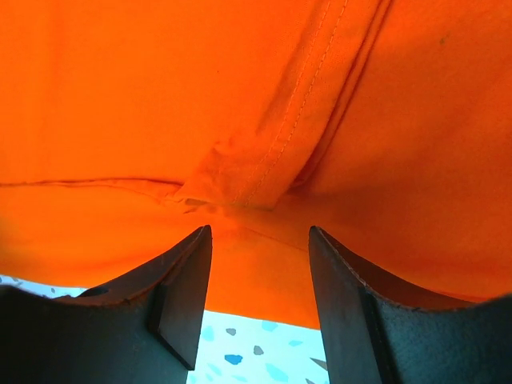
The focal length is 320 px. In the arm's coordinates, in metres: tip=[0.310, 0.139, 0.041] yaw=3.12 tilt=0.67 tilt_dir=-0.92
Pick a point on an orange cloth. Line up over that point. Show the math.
Orange cloth: pixel (264, 120)
Going straight down, the gripper lands at: (282, 213)
Offset right in the picture ≈ -0.008 m
Offset up in the picture ≈ 0.050 m
Picture right, in the arm's axes = (cos(yaw), sin(yaw)) = (cos(3.12), sin(3.12)) = (-1.000, 0.022)
Picture up, in the arm's axes = (-sin(yaw), cos(yaw)) = (-0.022, -1.000)
Move = offset right × picture right + offset up × picture up = -0.008 × (-1.000, 0.022) + 0.050 × (-0.022, -1.000) = (0.007, -0.050) m
Goal = tip + move = (0.310, 0.139) + (0.007, -0.050) = (0.317, 0.089) m
Distance to move = √(0.007² + (-0.050)²) = 0.050 m
Lined up before the move (within 0.02 m)? 0.050 ≥ 0.02, so no
